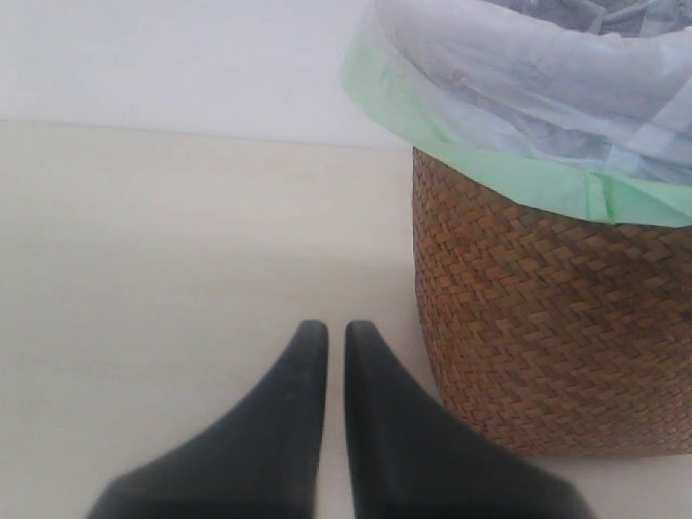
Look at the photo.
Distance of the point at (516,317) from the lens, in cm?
24.4 cm

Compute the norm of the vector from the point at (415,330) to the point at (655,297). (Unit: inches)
8.2 in

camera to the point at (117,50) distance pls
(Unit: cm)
61.0 cm

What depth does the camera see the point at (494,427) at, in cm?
29.8 cm

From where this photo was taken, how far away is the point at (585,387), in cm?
24.7 cm

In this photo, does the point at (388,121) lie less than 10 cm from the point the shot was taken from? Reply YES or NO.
NO

